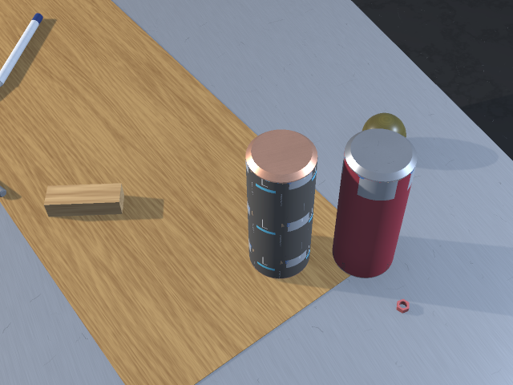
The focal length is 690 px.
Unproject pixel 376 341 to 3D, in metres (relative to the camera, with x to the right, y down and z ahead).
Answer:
(0.096, 0.119, 0.557)

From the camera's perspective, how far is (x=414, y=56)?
6.823ft

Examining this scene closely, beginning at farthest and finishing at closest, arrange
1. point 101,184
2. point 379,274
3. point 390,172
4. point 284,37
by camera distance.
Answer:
1. point 284,37
2. point 101,184
3. point 379,274
4. point 390,172

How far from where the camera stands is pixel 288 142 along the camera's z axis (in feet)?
1.68

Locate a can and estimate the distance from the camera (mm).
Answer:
[372, 200], 510 mm

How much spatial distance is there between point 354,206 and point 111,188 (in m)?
0.24

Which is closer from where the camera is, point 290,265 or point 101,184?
point 290,265

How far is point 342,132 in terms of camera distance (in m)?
0.71

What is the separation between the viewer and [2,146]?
0.70 m

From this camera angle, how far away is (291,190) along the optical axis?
50.1 centimetres

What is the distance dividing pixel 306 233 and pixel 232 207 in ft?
0.36

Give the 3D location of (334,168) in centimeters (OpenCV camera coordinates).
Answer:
(7.6, -2.4, 67.6)

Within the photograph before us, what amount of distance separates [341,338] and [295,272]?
68 mm

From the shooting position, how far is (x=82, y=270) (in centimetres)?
60.2

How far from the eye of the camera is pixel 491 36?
213.6cm

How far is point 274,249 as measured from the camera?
55.7 cm

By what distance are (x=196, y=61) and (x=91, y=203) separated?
23.5 cm
